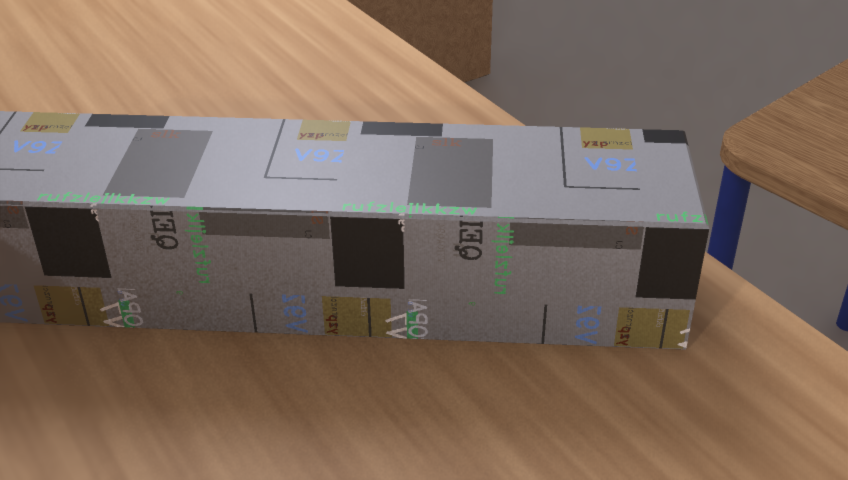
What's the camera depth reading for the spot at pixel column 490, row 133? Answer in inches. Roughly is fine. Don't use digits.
ten inches
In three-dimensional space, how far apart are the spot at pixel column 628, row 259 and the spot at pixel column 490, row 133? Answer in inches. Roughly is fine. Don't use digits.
two inches
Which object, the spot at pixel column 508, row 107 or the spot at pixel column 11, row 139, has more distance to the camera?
the spot at pixel column 508, row 107
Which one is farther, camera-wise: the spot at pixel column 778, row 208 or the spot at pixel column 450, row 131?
the spot at pixel column 778, row 208
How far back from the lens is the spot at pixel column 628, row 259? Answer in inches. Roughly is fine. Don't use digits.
nine inches
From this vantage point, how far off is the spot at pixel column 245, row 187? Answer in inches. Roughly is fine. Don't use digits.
nine inches
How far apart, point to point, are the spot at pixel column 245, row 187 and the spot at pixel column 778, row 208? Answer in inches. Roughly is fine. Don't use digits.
sixty-three inches
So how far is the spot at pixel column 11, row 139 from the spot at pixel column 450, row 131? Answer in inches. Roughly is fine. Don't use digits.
four inches
